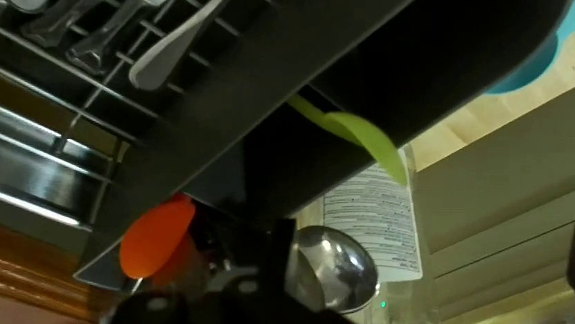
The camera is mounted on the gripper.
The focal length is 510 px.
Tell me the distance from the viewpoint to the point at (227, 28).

Somewhere near 12.0 in.

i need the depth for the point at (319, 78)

About 8.4 in from the camera.

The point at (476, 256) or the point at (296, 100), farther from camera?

I think the point at (476, 256).

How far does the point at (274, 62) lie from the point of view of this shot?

Somewhere near 9.2 in.

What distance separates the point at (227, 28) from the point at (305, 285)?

Just about 6.2 in.

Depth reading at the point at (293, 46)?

About 8.9 in.

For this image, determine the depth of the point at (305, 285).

It's roughly 9.4 in from the lens.

